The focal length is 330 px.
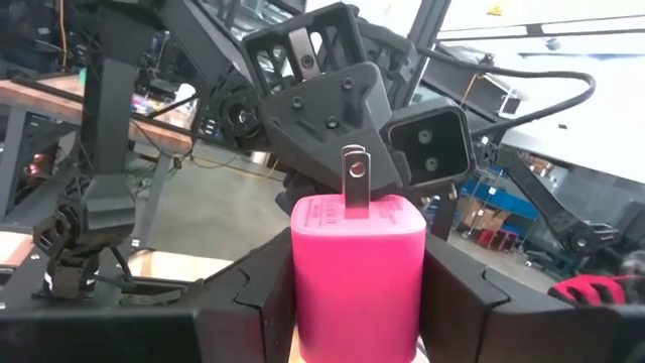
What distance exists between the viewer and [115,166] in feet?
1.342

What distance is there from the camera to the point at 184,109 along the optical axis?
2.087 m

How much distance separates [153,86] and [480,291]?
9.069 feet

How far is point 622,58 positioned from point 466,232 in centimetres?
306.9

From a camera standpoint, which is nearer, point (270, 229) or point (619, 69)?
point (270, 229)

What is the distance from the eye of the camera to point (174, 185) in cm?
327.2

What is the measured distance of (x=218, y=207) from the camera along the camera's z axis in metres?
3.149

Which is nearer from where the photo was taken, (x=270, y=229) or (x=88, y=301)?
(x=88, y=301)

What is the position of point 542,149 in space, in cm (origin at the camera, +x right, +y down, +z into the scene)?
(338.6, -54.7, 502.4)

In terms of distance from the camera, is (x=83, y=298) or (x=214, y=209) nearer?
(x=83, y=298)

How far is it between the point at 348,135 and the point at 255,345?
10.7 cm

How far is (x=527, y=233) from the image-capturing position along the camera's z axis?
213.91 inches

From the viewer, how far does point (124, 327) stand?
0.035 meters

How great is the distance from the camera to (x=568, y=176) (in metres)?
4.917

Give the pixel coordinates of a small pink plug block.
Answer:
[355, 274]

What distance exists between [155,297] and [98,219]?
0.539 feet

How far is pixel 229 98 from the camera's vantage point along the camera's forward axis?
28.2cm

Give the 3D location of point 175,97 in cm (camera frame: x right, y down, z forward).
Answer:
(-104.6, -61.6, 228.1)
